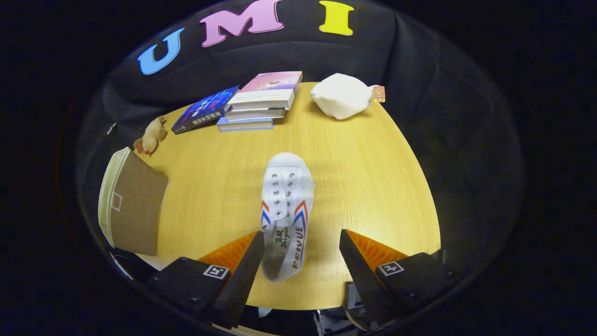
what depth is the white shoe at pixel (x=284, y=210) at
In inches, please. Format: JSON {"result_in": 8}
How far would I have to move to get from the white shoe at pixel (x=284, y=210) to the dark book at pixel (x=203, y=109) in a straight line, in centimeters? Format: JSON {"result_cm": 45}
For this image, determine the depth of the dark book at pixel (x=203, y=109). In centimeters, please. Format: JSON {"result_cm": 38}
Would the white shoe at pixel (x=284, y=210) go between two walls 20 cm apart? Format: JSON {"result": true}
